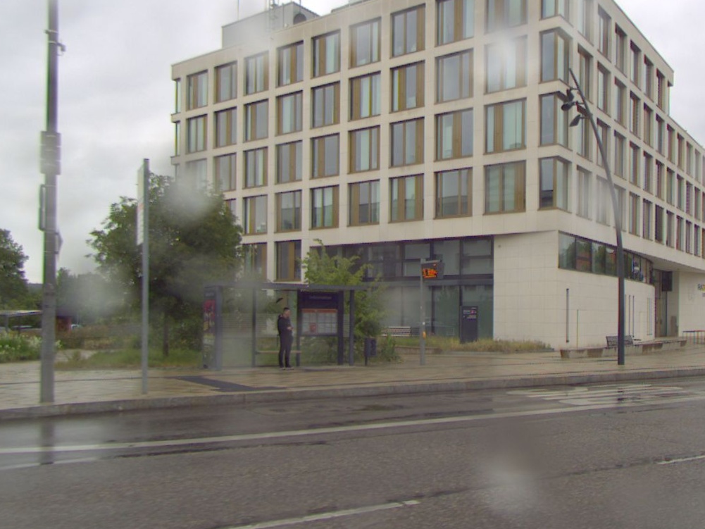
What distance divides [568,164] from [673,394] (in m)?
28.0

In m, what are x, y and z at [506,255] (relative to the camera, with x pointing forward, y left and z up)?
(38.26, -8.53, 0.48)

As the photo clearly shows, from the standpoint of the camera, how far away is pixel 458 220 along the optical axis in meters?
39.6

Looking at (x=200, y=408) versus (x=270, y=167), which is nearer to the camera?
(x=200, y=408)

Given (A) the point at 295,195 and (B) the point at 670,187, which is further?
(B) the point at 670,187

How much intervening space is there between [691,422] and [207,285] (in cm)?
1395

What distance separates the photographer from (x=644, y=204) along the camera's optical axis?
50.8 meters

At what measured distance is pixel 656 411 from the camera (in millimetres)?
9856

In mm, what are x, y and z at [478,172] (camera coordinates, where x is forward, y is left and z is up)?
(39091, -7093, 4971)

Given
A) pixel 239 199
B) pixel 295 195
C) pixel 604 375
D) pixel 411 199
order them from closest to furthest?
pixel 604 375
pixel 411 199
pixel 295 195
pixel 239 199

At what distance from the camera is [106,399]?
10499 mm

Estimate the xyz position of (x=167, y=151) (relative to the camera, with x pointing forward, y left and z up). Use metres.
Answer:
(56.37, 14.69, 8.62)

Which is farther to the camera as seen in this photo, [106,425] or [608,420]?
[106,425]

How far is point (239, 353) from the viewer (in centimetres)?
2217

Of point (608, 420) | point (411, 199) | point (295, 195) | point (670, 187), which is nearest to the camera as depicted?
point (608, 420)

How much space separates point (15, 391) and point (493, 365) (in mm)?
10215

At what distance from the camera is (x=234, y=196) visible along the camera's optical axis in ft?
168

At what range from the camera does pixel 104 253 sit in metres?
21.2

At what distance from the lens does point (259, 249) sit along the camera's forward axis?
50.0 meters

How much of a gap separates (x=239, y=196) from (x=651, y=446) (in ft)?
150

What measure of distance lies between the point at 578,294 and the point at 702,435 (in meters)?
32.0

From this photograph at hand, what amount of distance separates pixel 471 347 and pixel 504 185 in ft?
39.1

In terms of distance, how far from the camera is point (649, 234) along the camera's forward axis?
50750mm
